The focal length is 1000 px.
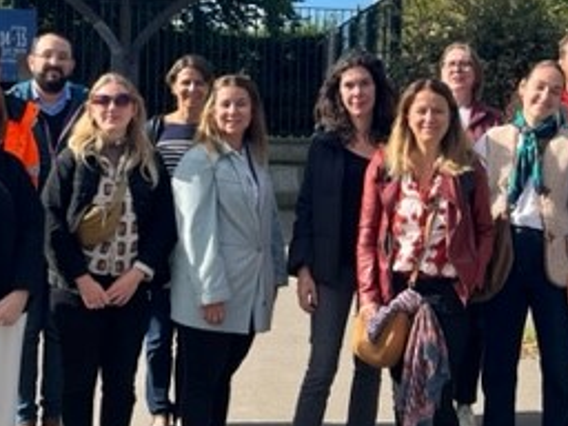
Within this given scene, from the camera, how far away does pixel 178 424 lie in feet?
17.3

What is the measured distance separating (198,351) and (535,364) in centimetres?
292

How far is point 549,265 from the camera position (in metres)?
4.29

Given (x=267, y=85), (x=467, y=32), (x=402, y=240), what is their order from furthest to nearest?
(x=267, y=85), (x=467, y=32), (x=402, y=240)

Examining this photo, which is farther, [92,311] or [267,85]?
[267,85]

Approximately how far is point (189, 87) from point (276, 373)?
2.23m

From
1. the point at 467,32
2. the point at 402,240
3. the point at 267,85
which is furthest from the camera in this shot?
the point at 267,85

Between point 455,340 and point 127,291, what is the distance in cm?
134

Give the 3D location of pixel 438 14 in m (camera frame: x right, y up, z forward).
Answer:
(1.84, 2.37, 11.75)

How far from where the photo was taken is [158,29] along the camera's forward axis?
12556 mm

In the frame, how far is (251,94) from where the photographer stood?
14.4 feet

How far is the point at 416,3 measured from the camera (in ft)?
43.4

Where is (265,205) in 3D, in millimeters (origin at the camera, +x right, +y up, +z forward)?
(-80, 38, 4450)

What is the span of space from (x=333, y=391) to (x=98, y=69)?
29.6ft

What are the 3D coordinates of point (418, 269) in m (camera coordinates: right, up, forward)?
(0.53, -0.22, 3.93)

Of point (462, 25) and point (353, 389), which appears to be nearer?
point (353, 389)

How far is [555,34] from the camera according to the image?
11117 mm

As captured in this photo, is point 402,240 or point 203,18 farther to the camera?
point 203,18

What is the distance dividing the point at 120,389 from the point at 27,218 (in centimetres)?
88

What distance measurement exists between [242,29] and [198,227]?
12.7 m

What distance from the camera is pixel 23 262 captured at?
385 cm

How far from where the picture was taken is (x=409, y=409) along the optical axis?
3944 mm

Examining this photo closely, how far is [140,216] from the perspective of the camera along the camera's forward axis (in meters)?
4.23
